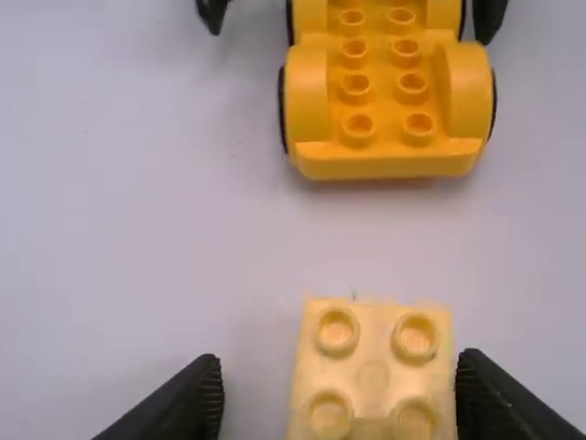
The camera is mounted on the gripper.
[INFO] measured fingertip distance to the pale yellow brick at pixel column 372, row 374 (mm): 14
